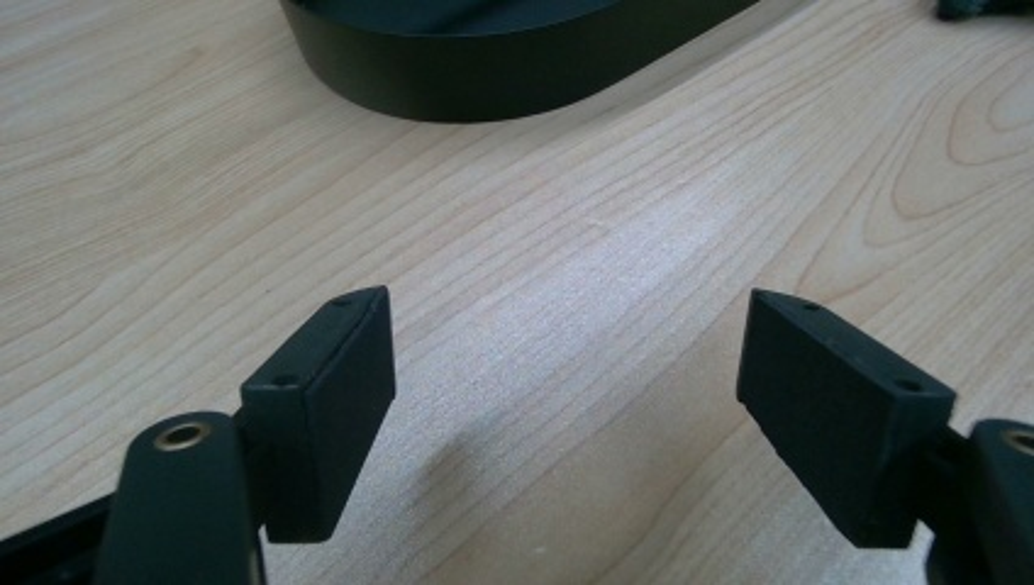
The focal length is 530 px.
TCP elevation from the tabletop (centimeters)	1.8
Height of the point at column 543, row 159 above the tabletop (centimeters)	0.0
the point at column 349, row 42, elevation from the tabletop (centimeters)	2.5
